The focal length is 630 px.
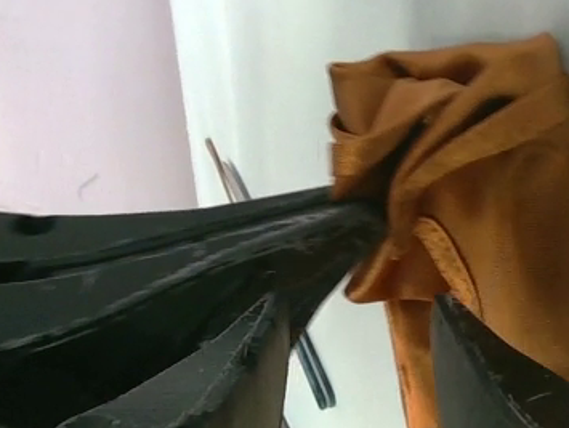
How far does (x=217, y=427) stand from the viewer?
7.8 cm

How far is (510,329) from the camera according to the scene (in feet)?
0.470

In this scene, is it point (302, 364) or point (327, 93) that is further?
point (302, 364)

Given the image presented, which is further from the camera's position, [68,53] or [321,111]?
[68,53]

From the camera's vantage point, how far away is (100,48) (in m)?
0.689

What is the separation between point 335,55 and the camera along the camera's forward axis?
0.858 ft

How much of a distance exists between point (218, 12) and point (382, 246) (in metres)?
0.342

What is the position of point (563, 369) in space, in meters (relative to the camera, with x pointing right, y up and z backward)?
(0.063, -0.035, -0.134)

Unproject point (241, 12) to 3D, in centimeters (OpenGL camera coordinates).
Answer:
(-2.6, 12.6, -40.1)

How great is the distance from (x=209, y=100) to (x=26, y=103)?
0.809 ft

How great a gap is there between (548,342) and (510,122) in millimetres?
51

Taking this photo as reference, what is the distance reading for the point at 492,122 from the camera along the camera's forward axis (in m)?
0.130

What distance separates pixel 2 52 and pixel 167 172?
208 mm

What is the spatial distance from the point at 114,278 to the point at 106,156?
618 mm

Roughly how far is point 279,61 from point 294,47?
0.097 ft

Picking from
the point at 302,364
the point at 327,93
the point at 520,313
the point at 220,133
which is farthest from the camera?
the point at 220,133

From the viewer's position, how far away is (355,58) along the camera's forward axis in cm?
24.3

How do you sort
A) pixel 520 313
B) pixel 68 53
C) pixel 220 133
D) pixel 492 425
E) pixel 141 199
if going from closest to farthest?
pixel 492 425 → pixel 520 313 → pixel 220 133 → pixel 68 53 → pixel 141 199

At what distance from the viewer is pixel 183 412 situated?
0.080 meters

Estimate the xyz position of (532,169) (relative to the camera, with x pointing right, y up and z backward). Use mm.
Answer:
(54, 10, -130)

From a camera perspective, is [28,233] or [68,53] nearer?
[28,233]

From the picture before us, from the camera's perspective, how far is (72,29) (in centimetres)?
67.5

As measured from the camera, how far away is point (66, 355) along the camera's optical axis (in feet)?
0.479
